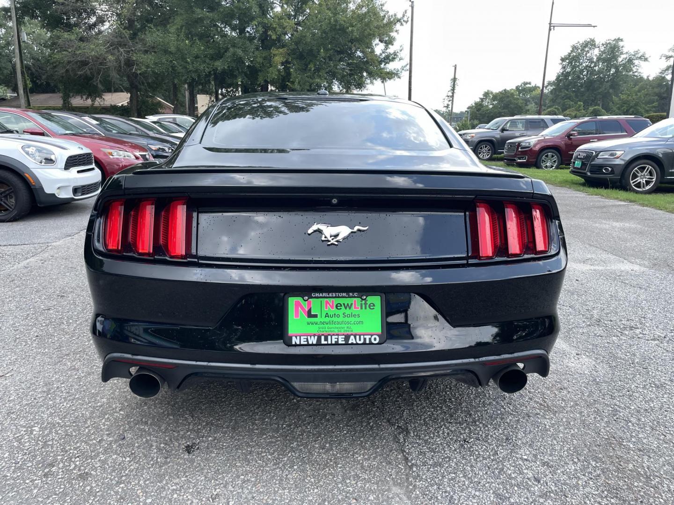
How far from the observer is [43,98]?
190 feet

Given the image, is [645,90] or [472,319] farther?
[645,90]

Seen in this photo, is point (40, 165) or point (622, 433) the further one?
point (40, 165)

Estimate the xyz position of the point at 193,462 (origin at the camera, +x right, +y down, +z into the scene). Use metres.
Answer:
(-0.60, 0.87, 2.05)

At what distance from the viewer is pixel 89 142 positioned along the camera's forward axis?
875cm

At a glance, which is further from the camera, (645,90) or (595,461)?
(645,90)

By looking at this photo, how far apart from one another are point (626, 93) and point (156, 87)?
70.8 m

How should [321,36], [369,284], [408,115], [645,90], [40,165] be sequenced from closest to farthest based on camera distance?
[369,284]
[408,115]
[40,165]
[321,36]
[645,90]

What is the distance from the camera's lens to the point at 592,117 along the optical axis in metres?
15.1

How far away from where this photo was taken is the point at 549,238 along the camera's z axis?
82.8 inches

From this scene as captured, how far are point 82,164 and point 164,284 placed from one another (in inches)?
257

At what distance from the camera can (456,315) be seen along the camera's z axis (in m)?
1.93

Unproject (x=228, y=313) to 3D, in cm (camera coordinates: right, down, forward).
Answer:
(-41, 23, 187)

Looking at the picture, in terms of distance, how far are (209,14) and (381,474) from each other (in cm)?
3145

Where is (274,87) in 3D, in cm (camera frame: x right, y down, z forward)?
(-397, -1052, 3127)

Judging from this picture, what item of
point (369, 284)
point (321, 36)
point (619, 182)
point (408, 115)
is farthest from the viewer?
point (321, 36)

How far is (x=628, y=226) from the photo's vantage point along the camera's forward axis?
24.1ft

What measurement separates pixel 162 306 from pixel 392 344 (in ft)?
2.95

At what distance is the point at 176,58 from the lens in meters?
28.2

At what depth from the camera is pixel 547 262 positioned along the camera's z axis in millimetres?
2072

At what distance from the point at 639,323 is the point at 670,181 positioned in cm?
869

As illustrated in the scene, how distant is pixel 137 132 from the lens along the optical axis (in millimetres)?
11703

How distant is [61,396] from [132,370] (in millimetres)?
839
